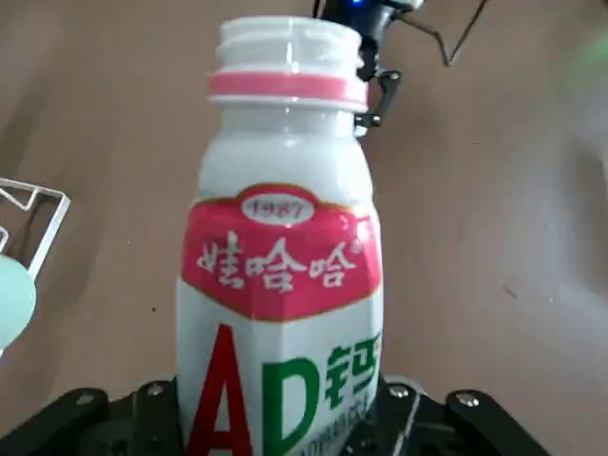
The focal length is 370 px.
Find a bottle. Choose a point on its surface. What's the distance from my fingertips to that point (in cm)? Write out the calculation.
Where the fingertips would meet: pixel (286, 353), depth: about 15.6 cm
Bottle: pixel (279, 284), depth: about 7.4 cm
Forward = object depth - fingertip depth = 7.4 - 15.6 = -8.2 cm
Right of the fingertips: about 0.3 cm
Down from the fingertips: about -4.0 cm
Distance = sqrt(forward^2 + right^2 + down^2) = sqrt((-8.2)^2 + 0.3^2 + (-4.0)^2) = 9.1 cm
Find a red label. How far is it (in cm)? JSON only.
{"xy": [275, 254], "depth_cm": 7.3}
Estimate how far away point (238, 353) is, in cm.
7.8
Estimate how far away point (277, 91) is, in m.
0.07
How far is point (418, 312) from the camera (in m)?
0.40
